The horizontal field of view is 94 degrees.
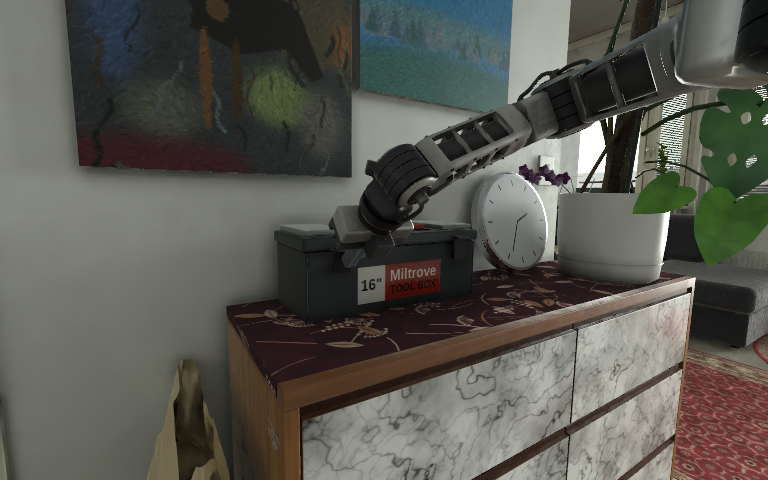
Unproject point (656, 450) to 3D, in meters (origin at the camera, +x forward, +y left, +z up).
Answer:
(1.052, -0.791, -0.611)

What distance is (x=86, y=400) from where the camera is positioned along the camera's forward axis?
0.63 metres

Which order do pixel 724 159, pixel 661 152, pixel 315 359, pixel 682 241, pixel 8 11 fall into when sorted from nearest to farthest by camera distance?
1. pixel 315 359
2. pixel 8 11
3. pixel 724 159
4. pixel 682 241
5. pixel 661 152

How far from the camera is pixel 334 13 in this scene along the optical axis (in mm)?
769

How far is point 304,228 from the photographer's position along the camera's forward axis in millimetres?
664

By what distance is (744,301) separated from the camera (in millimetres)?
2299

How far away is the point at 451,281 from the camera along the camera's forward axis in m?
0.80

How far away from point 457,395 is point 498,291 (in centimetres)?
35.5

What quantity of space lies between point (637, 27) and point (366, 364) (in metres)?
1.09

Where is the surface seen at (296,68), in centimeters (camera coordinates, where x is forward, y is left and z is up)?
(73.9, 17.9, 35.0)

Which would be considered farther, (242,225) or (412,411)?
(242,225)

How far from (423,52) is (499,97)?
29.1 cm

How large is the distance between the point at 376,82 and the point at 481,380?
2.192 ft

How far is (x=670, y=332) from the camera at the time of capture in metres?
0.99

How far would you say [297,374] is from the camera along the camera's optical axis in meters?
0.45

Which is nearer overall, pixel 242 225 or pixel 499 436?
pixel 499 436

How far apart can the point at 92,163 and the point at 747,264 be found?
4400 millimetres

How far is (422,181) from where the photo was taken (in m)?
0.42

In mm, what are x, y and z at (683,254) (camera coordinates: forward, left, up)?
(3213, -2656, -129)

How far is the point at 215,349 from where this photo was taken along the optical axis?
2.407ft

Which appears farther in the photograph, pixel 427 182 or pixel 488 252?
pixel 488 252

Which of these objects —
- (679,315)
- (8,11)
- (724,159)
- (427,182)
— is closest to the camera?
(427,182)

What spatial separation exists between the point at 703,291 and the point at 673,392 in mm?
1954
